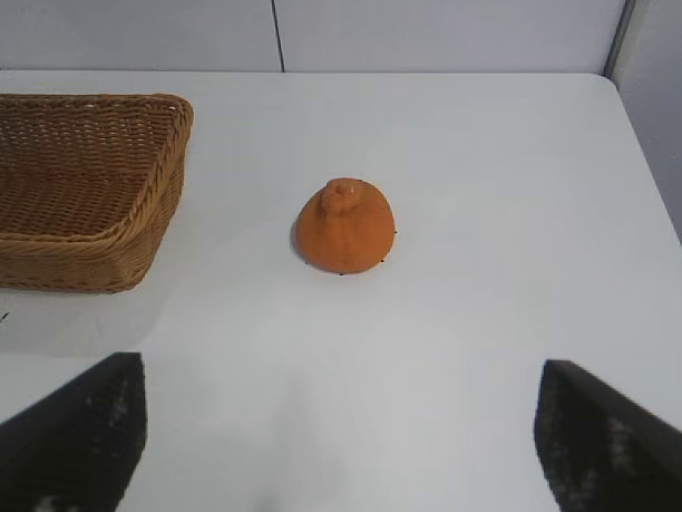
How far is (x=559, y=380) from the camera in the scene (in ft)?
0.366

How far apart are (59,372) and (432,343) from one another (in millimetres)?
267

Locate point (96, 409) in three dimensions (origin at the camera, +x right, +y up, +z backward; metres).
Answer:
(-0.042, -0.026, -0.098)

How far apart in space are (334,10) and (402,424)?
0.459 meters

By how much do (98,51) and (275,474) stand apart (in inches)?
22.07

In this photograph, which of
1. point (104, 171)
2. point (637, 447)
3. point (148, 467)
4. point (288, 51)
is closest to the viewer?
point (637, 447)

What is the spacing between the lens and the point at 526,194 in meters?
0.530

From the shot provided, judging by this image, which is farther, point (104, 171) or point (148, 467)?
point (104, 171)

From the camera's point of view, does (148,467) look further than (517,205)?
No

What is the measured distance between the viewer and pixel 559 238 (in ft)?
1.607

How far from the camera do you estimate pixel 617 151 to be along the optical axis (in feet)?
1.879

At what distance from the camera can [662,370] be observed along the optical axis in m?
0.398

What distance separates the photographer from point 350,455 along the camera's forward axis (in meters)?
0.362

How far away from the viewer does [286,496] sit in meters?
0.345

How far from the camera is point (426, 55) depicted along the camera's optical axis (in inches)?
26.17

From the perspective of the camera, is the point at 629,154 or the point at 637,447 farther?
the point at 629,154

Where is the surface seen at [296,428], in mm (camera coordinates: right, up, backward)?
(-29, -112, -374)

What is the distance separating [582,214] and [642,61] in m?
0.232

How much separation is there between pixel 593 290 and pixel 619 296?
19 mm

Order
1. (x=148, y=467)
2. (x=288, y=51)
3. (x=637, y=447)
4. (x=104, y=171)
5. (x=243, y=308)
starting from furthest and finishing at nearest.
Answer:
(x=288, y=51), (x=104, y=171), (x=243, y=308), (x=148, y=467), (x=637, y=447)

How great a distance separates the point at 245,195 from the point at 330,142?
11.5 cm

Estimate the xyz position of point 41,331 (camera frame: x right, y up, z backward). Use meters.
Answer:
(-0.224, -0.057, -0.433)

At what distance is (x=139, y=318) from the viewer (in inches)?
17.32
